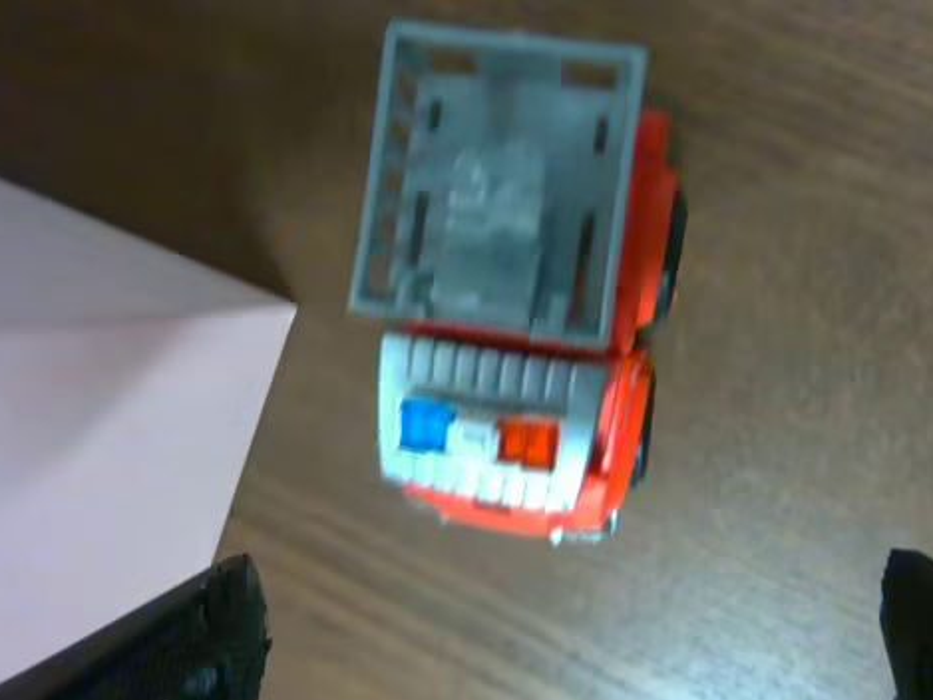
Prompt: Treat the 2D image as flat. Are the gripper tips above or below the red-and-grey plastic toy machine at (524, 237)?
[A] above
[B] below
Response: B

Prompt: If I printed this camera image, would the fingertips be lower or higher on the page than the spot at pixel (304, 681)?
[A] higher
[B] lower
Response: A

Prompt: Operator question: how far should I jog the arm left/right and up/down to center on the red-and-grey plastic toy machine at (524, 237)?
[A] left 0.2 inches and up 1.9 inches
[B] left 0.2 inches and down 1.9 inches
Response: A

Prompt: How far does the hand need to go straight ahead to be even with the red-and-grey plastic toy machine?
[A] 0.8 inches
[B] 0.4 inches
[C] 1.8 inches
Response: A

